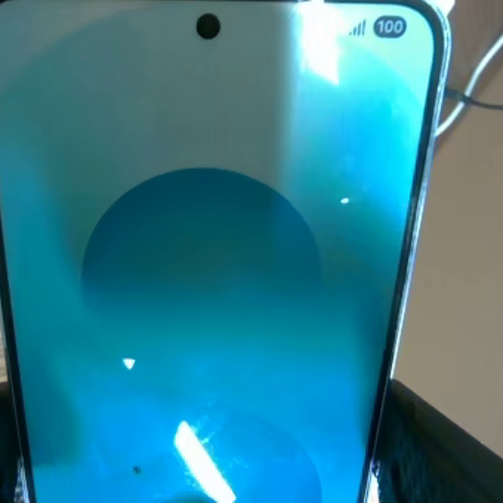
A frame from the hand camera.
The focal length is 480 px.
Query: teleop check: sideways distance from claw to the phone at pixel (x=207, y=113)? [centimetres]
Result: right 0.2 cm
Query: How far do you have to raise or lower the gripper, in its own frame, to point straight at the phone? [centimetres]
Result: up 5.7 cm
Query: depth from camera for the phone
[centimetres]
Result: around 7.2 cm
